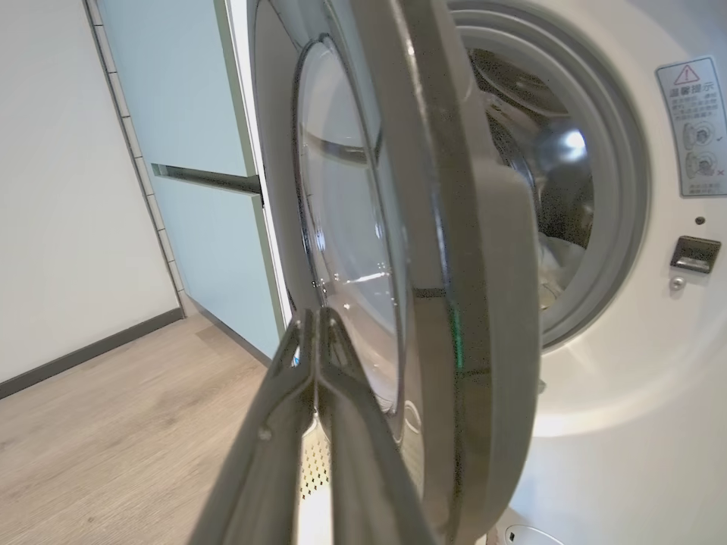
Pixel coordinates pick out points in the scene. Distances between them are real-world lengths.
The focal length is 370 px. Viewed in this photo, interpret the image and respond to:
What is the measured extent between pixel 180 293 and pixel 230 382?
385mm

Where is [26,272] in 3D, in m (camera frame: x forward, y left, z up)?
(0.805, 0.834, 0.000)

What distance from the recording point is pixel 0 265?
0.77 metres

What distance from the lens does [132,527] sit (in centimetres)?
55.4

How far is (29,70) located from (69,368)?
75.7 centimetres

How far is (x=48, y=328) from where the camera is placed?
0.88m

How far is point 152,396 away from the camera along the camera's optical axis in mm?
831

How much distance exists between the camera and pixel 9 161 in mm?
703

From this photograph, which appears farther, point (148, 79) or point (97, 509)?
point (148, 79)

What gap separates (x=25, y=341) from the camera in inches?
33.53

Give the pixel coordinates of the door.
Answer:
[479,302]

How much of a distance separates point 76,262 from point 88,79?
0.45 metres

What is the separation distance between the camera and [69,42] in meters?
0.69

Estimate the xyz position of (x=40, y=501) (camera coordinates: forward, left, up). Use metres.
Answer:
(0.585, 0.587, -0.421)

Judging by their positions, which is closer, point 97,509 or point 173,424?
point 97,509

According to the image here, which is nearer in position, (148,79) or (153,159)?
(148,79)

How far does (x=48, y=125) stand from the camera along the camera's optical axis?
0.72 metres

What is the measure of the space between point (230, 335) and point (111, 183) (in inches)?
20.42
